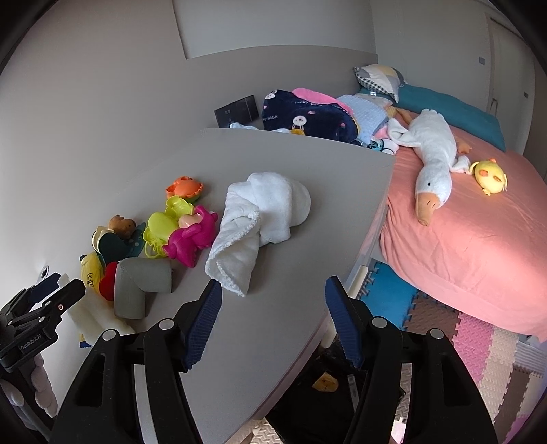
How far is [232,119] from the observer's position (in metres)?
0.58

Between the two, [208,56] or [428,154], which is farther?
[428,154]

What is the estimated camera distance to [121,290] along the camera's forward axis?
15.1 cm

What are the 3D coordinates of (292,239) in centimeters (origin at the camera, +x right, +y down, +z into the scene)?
(1.9, 1.0, 20.9)

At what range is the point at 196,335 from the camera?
75 millimetres

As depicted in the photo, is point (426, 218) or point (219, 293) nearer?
point (219, 293)

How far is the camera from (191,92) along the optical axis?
437mm

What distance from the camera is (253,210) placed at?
184 mm

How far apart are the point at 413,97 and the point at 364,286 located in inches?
59.13

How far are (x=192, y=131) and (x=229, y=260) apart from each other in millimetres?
483

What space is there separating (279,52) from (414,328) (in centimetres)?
128.1

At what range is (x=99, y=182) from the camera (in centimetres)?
34.3

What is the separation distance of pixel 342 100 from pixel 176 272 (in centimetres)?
103.1

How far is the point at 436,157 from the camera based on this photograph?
23.57 inches

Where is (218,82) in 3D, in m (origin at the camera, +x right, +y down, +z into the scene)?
(-0.159, -0.429, 0.485)

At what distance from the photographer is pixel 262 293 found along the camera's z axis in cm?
17.4

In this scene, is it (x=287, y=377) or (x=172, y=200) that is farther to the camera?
(x=172, y=200)
